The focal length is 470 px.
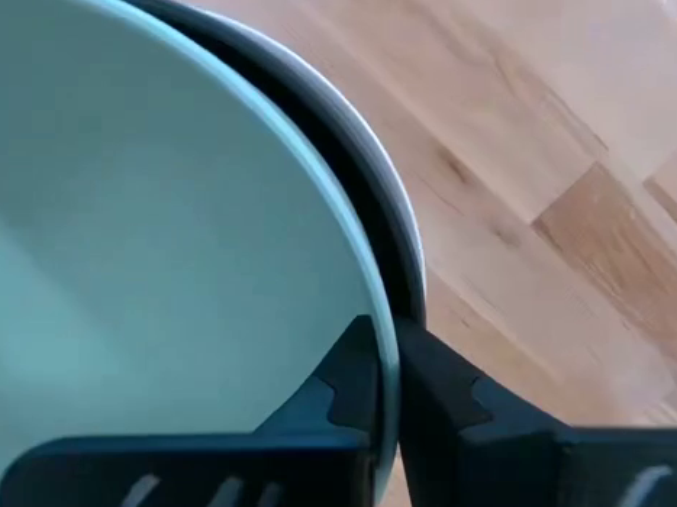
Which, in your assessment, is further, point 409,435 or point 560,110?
point 560,110

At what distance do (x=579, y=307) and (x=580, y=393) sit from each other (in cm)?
4.9

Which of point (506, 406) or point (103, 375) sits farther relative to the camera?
point (103, 375)

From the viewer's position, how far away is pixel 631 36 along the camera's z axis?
0.182 metres

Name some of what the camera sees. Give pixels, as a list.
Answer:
- black bowl (368, 183)

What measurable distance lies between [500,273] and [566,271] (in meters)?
0.030

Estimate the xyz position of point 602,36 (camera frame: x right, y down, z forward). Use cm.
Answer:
(10.3, -8.5, 18.2)

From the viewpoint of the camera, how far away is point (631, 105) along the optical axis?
0.190 m

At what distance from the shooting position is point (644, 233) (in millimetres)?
208

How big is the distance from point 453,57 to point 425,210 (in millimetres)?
64

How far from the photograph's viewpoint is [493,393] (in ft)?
0.225

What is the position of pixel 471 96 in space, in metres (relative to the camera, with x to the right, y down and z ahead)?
(0.055, -0.064, 0.192)

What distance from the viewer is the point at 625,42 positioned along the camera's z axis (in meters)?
0.183

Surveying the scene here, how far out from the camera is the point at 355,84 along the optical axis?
0.193 metres

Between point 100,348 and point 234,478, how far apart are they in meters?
0.112

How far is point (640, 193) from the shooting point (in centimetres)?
20.2

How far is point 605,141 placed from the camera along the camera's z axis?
0.641 feet

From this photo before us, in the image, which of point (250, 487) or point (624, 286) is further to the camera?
point (624, 286)
